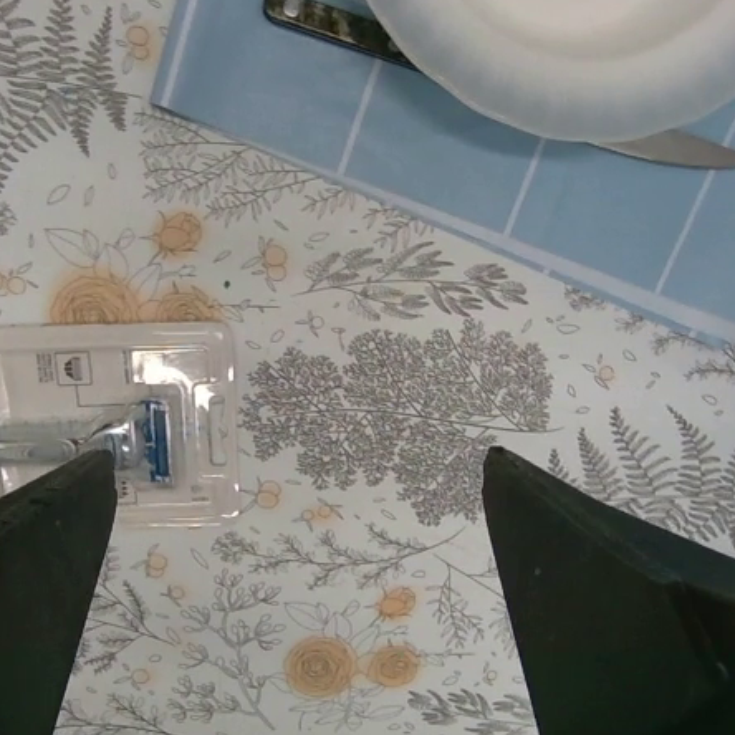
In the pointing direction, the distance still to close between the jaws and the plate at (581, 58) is 186 mm.
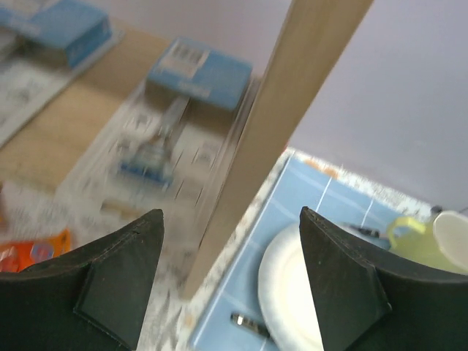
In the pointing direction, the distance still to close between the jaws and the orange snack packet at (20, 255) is 62 mm.
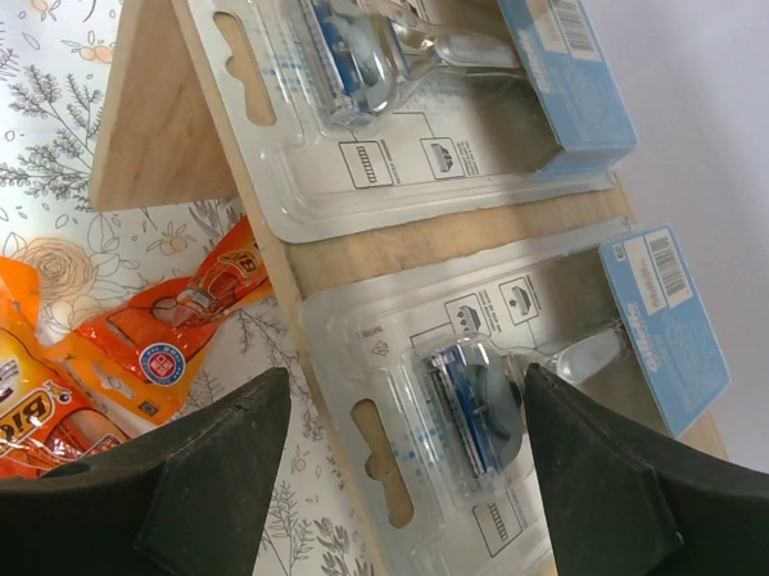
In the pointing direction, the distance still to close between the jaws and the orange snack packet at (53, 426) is 32 mm.
